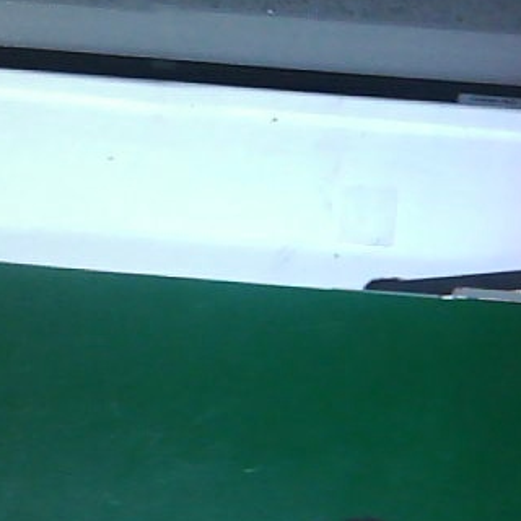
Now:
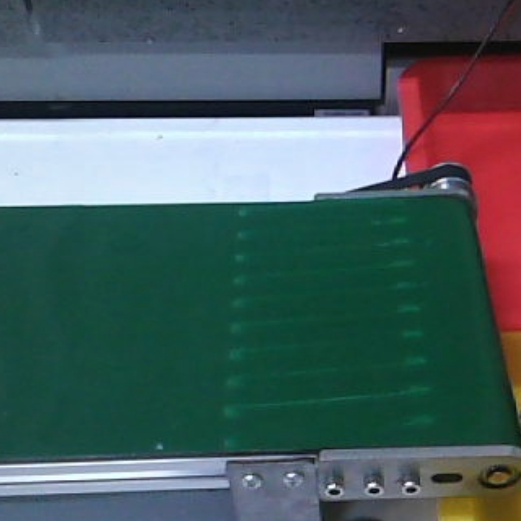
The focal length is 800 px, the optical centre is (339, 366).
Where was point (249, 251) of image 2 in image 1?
[369, 371]
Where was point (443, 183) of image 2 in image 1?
out of view
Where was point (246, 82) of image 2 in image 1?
[381, 57]
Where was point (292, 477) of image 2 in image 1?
out of view
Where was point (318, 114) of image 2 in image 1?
[463, 100]
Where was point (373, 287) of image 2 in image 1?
[517, 448]
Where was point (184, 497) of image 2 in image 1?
out of view
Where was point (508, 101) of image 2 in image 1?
out of view
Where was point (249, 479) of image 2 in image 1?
out of view
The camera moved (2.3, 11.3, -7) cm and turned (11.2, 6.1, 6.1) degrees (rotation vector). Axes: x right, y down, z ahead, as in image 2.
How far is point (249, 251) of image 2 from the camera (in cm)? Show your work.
Match in image 1: (369, 371)
Lens distortion: small
With the camera's turn undone = (369, 371) rotated by (-11.2, -6.1, -6.1) degrees = (292, 531)
Parallax in y = 531 - 251 = 280 px
Pixels from centre = 531 - 366 = 165 px
Depth = (focal length × move down - pixels from centre × move ahead) / parallax = (800 × 11.3 - 165 × (-7)) / 280 = (9040 - (-1155)) / 280 = 10195 / 280 = 36.4 cm
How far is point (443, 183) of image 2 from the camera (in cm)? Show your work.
Match in image 1: out of view, so can't triangulate
Depth by eye ≈ 39.7 cm
